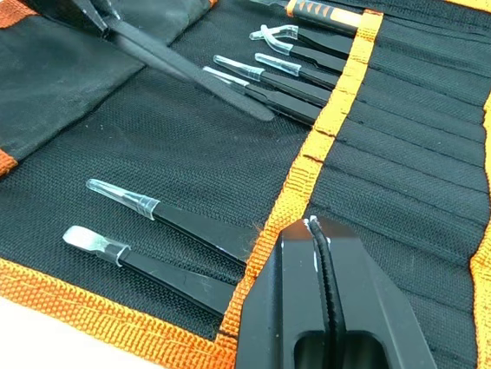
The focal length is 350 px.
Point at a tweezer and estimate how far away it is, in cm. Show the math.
Position in the image: (330, 62)
Edge pixels: (264, 35), (342, 69)
Size in pixels = √((342 - 264)² + (69 - 35)²) = 85 px
True size ≈ 4.1 cm
Distance = focal length · true size / size in pixels = 350 · 4.1 / 85 = 16.9 cm
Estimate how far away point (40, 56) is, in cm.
13.9
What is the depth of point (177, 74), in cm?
14.2
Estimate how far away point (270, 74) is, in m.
0.151
